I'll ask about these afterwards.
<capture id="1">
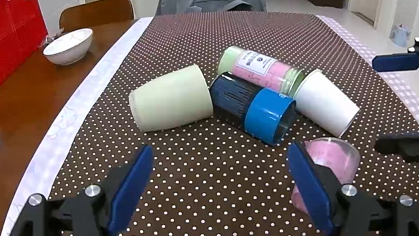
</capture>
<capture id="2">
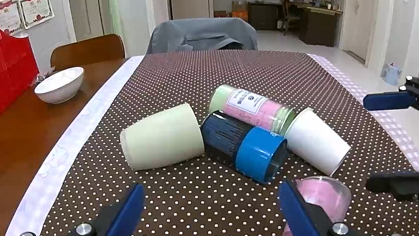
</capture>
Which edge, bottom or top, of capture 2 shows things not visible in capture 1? Top
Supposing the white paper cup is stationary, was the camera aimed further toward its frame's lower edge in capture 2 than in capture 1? No
